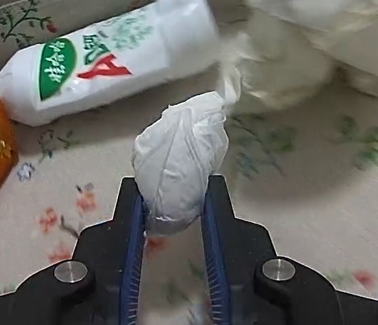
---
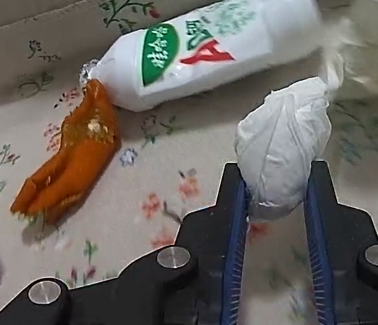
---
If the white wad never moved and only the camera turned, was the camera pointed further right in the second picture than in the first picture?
No
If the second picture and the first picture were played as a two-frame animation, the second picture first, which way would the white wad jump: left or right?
Left
